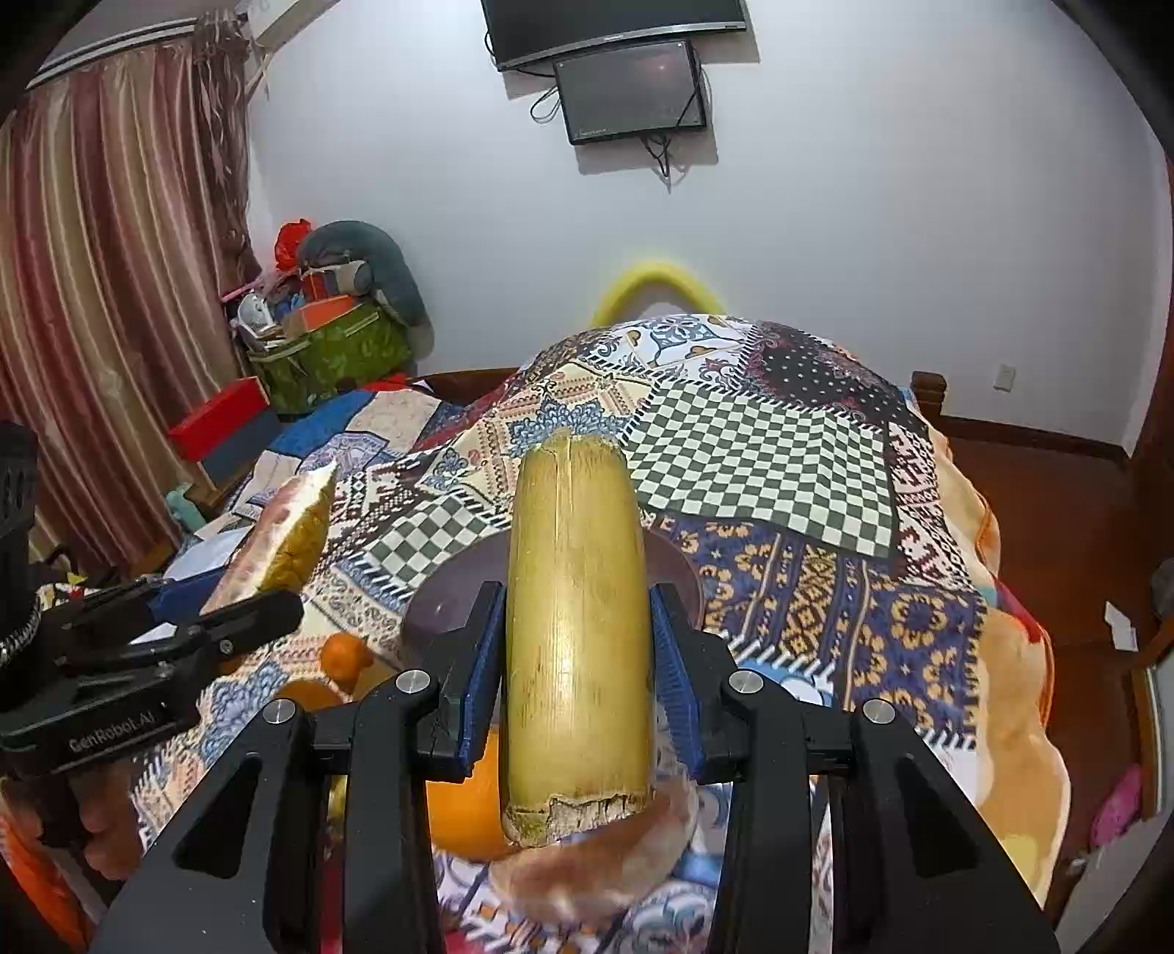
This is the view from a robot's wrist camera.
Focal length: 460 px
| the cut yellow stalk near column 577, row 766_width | 33 millimeters. |
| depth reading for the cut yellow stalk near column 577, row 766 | 77 millimeters. |
